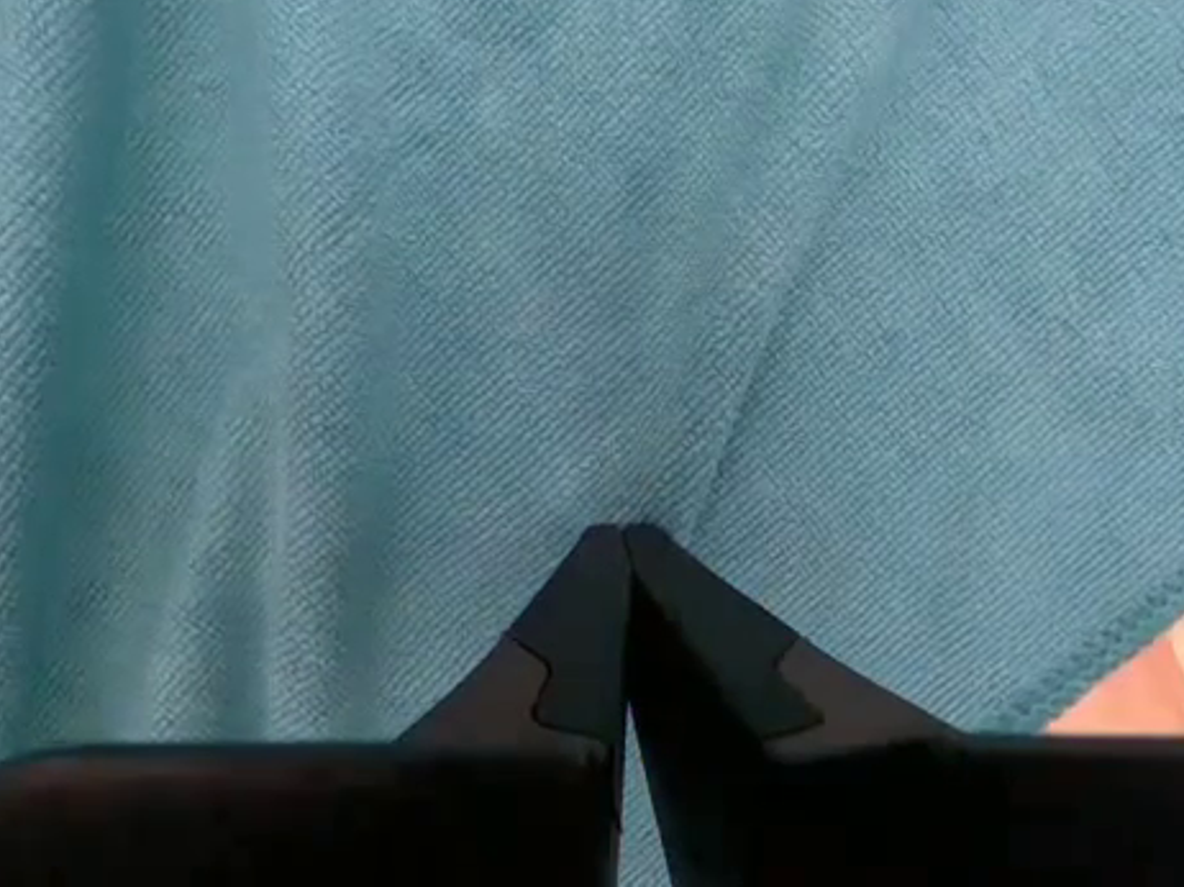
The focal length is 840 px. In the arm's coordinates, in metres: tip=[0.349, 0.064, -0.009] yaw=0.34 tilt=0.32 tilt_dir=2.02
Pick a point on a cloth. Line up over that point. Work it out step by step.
Cloth: at (634, 506)
Going straight down, the gripper lands at: (637, 571)
Gap right in the picture ~ -0.001 m
Gap up in the picture ~ 0.009 m
Picture right, in the arm's axes = (cos(yaw), sin(yaw)) = (cos(0.34), sin(0.34)) = (0.943, 0.333)
Picture up, in the arm's axes = (-sin(yaw), cos(yaw)) = (-0.333, 0.943)
Move = gap right * picture right + gap up * picture up = -0.001 * (0.943, 0.333) + 0.009 * (-0.333, 0.943) = (-0.004, 0.008) m
Target = tip + move = (0.349, 0.064) + (-0.004, 0.008) = (0.345, 0.072) m
Length of the move = sqrt((-0.004)**2 + 0.008**2) = 0.009 m
Already lined up (within 0.02 m)? 0.009 < 0.02, so yes
